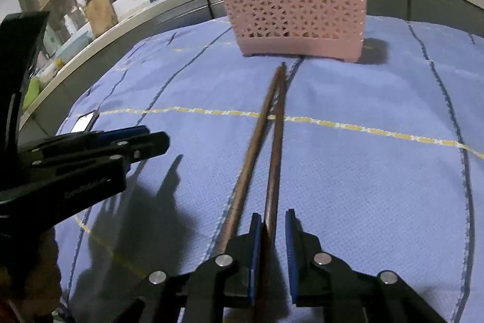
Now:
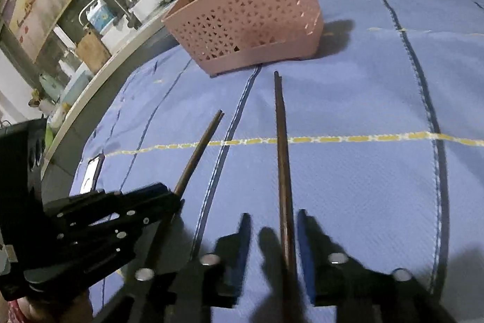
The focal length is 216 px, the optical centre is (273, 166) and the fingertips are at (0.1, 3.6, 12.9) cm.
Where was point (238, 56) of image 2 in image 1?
[284, 42]
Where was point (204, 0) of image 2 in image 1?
out of view
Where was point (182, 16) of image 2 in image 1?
out of view
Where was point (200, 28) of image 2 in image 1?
[258, 3]
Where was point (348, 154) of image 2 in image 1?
[394, 147]
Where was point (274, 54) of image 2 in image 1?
[321, 50]
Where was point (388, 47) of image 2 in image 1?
[421, 70]
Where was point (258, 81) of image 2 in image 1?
[303, 69]
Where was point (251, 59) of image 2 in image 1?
[297, 48]
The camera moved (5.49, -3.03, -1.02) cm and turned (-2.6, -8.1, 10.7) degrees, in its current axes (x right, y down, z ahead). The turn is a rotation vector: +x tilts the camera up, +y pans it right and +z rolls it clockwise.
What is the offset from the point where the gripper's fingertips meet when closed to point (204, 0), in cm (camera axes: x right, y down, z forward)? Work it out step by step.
In image 1: out of view, so can't triangulate
Depth by eye ~ 15.2 cm
Right of the camera ~ -6.6 cm
Down from the camera ~ -15.9 cm
Offset = (right, down, depth) - fingertips = (-6.6, -15.9, 15.2) - (0.1, 3.6, 12.9) = (-6.7, -19.5, 2.3) cm
If I closed now, would that point be between the fingertips? no
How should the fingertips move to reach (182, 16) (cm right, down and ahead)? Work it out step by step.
In image 1: out of view, so can't triangulate
Depth by eye ~ 17.4 cm
Right of the camera ~ -9.7 cm
Down from the camera ~ -16.0 cm
Offset = (right, down, depth) - fingertips = (-9.7, -16.0, 17.4) - (0.1, 3.6, 12.9) = (-9.8, -19.6, 4.5) cm
If I closed now, would that point be between the fingertips? no
